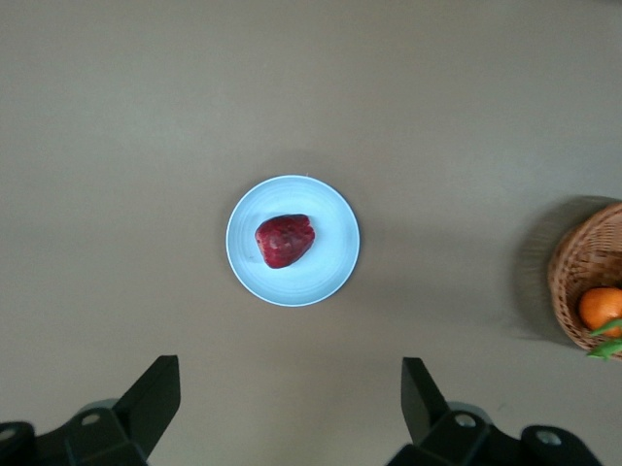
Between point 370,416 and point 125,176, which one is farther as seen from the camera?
point 370,416

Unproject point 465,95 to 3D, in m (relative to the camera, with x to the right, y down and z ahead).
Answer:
(0.226, -0.212, 0.561)

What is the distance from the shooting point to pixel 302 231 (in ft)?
1.73

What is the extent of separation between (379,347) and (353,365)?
2.11 inches

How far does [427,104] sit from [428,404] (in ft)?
1.74

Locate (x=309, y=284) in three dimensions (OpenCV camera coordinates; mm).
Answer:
(-7, 74, 588)

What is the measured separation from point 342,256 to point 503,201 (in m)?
0.27

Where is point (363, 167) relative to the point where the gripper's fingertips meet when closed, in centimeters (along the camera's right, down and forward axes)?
(8.6, -16.9, 41.0)

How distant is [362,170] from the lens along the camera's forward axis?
57.5cm

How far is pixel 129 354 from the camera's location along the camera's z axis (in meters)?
0.61

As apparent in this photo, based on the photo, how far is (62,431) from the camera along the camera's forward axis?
0.10 m

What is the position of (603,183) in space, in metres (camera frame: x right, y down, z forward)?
(0.454, -0.084, 0.587)

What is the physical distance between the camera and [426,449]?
0.09 meters

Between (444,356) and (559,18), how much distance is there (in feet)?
1.79

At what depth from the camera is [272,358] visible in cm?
61.9

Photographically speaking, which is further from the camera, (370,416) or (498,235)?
(370,416)

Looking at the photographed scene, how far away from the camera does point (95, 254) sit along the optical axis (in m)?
0.58

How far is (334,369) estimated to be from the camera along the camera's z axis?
625 millimetres

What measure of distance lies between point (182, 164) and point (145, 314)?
24.7cm

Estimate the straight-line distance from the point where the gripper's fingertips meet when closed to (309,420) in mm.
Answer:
537

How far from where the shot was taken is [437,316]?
2.015ft

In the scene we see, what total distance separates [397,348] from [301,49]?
489 millimetres

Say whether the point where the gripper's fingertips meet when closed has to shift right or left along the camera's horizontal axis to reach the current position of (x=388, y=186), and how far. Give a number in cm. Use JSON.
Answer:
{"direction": "right", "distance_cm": 12.4}

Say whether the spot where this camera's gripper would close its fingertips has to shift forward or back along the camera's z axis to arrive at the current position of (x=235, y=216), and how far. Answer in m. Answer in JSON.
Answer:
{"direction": "forward", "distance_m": 0.394}

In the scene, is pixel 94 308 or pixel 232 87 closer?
pixel 232 87
